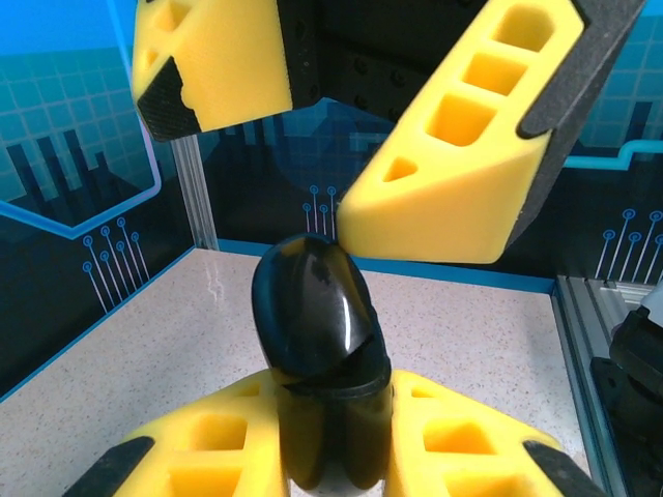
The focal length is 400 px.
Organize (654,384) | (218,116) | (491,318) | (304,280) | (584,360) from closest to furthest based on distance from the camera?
(304,280) < (218,116) < (654,384) < (584,360) < (491,318)

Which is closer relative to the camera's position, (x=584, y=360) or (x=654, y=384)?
(x=654, y=384)

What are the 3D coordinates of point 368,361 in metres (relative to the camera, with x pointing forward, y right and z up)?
(0.065, 0.006, -0.018)

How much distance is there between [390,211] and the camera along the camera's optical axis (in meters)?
0.073

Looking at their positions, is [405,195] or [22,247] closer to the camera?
[405,195]

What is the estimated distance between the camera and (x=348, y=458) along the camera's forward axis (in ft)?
0.209

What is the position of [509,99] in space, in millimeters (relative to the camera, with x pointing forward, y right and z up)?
(69, 31, 26)

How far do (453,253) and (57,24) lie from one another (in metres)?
0.715

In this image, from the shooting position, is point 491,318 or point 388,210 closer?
point 388,210

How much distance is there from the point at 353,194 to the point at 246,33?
77 millimetres

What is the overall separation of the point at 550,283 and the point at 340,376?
75.7cm

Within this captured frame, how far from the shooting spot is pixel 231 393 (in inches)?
2.91

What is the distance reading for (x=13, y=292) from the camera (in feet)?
1.821

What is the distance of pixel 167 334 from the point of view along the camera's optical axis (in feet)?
2.065

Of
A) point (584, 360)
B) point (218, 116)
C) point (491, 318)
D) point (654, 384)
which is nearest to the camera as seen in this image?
point (218, 116)

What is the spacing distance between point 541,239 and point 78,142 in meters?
0.776

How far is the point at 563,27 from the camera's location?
0.071m

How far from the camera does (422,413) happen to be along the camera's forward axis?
0.068 meters

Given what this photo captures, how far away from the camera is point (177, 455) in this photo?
0.058 meters

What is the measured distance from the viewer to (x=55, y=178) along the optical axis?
593 mm

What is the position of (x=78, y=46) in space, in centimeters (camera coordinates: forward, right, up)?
(60.1, -38.2, 30.4)

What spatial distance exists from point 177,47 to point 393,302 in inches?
23.81

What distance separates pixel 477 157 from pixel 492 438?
0.045m
